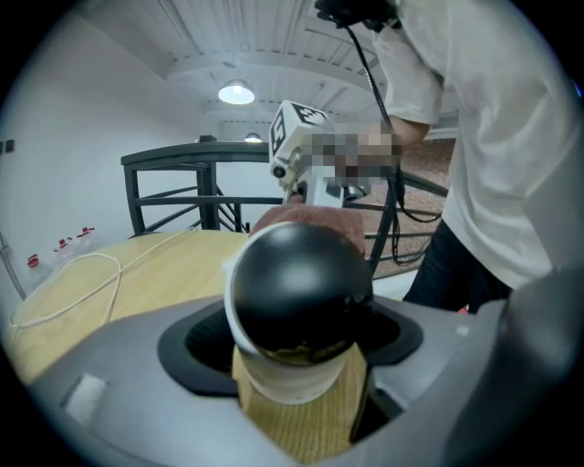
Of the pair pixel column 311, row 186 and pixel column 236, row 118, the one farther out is pixel column 236, row 118.
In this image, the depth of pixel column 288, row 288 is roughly 0.079 m.
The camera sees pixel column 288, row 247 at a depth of 0.088 m.
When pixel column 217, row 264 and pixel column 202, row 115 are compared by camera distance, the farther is pixel column 202, row 115.
